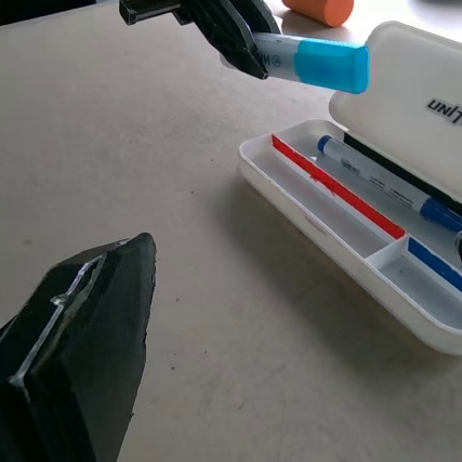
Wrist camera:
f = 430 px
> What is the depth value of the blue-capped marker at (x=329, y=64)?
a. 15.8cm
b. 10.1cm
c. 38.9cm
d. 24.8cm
d.
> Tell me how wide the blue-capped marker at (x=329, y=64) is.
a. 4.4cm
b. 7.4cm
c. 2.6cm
c.
